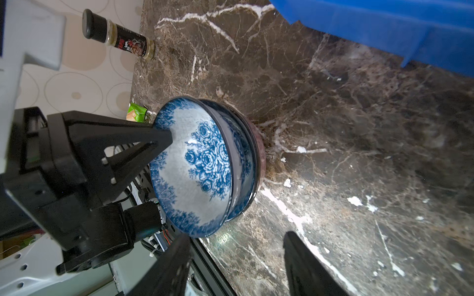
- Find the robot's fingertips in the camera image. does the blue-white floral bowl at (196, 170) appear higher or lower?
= higher
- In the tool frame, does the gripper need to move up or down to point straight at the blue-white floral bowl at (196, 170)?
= down
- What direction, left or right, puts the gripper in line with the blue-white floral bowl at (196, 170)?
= left
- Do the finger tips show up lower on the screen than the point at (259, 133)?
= yes
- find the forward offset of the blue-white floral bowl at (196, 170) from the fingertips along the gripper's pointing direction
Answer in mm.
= 106
